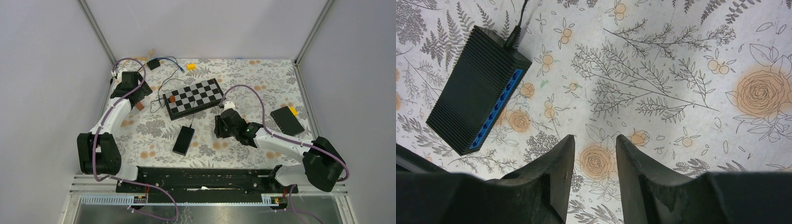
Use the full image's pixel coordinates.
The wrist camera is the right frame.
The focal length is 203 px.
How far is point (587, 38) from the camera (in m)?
0.214
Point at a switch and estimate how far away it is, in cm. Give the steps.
Pixel: (475, 88)
Endpoints: (450, 77), (502, 109)
Span in pixels = √((502 - 450)² + (109 - 77)²) = 61 px
True span ≈ 6.9 cm
Depth = focal length × true span / span in pixels = 203 × 6.9 / 61 = 23.0 cm
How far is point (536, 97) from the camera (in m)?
0.237
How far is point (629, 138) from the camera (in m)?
0.215
